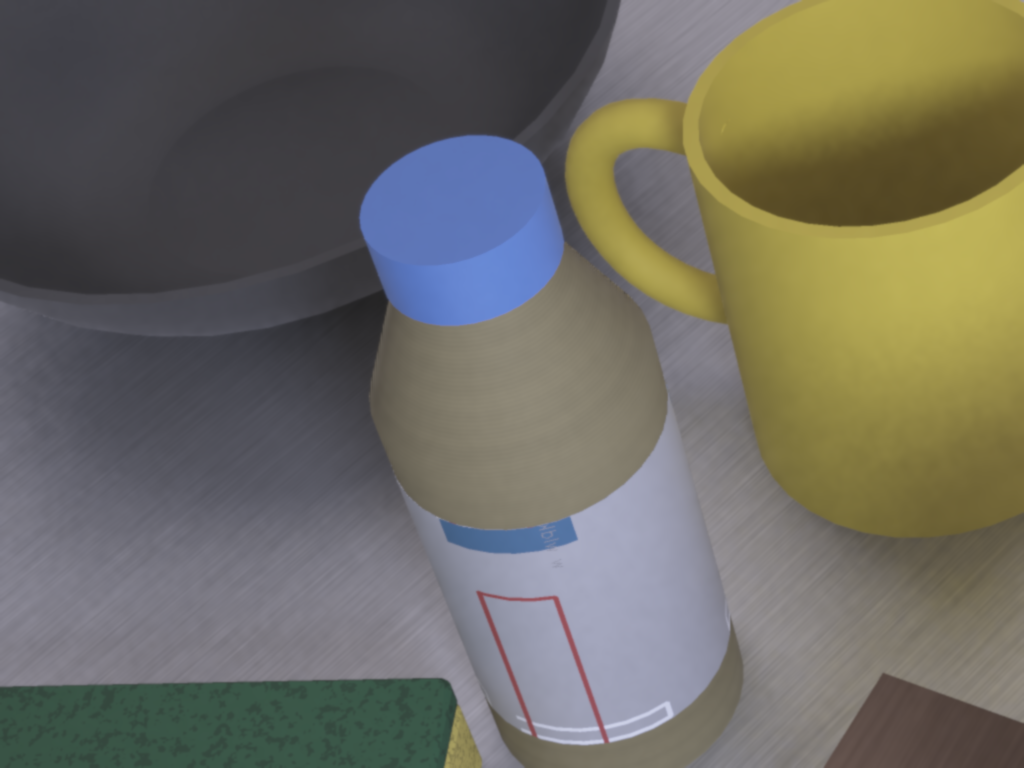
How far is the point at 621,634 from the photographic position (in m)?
0.425

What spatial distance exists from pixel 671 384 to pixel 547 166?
83mm

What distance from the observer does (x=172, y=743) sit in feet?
1.489

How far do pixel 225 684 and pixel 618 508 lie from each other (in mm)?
97

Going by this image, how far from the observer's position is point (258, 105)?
2.040ft

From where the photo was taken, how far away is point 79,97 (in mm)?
624

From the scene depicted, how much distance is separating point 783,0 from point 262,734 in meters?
0.250

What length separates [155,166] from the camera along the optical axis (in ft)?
2.015

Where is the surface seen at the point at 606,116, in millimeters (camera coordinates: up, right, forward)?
(52, 19, 482)

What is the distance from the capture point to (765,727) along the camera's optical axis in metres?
0.457

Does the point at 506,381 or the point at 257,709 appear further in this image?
the point at 257,709

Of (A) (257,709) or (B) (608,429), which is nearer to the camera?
(B) (608,429)

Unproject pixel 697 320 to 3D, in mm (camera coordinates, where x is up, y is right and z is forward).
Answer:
(14, 40, 536)

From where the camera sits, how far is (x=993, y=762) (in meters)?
0.419

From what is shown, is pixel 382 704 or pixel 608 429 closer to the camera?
pixel 608 429

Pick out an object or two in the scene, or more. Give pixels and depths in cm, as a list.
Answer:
- bottle (544,468): 39.4 cm

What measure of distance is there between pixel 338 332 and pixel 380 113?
7.2 cm

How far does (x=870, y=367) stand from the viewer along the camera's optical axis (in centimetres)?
44.7
